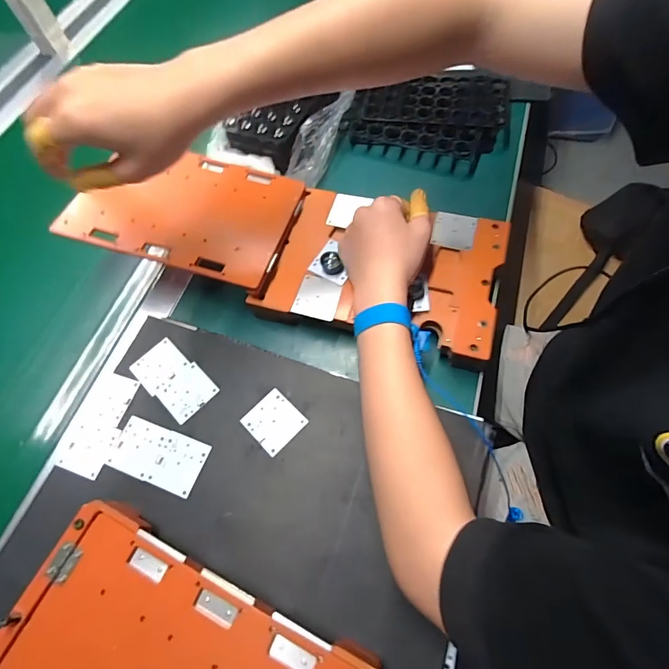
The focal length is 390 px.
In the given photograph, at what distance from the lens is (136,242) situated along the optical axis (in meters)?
0.409

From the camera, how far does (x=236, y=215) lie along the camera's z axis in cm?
43.7

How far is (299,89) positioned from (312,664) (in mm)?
404

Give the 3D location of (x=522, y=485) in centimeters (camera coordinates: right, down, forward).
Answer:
(23.5, 18.9, 49.0)

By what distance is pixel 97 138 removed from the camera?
0.896 ft

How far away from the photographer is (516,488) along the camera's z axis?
0.490 m

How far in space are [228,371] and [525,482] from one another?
1.277 ft

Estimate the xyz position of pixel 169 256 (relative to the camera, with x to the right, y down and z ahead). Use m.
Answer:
(-0.169, -0.079, 0.400)

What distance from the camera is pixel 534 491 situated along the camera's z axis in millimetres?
485

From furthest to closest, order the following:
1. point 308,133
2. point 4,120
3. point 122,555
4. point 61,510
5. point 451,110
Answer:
point 4,120, point 451,110, point 308,133, point 61,510, point 122,555

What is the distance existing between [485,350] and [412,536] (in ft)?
0.598

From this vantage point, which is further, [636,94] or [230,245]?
[230,245]

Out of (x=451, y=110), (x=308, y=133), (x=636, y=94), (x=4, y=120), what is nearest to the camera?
(x=636, y=94)

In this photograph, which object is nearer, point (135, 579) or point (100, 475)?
point (135, 579)

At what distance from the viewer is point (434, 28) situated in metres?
0.278

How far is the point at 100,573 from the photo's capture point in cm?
28.4

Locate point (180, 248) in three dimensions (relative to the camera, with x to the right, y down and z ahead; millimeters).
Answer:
(-159, -89, 406)

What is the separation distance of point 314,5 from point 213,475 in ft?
1.241

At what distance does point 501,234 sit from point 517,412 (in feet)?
0.927

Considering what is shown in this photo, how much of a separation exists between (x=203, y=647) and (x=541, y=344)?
52.4 centimetres

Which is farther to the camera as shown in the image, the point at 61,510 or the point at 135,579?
the point at 61,510

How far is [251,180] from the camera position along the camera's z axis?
0.463 metres

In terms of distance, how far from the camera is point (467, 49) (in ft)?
0.968
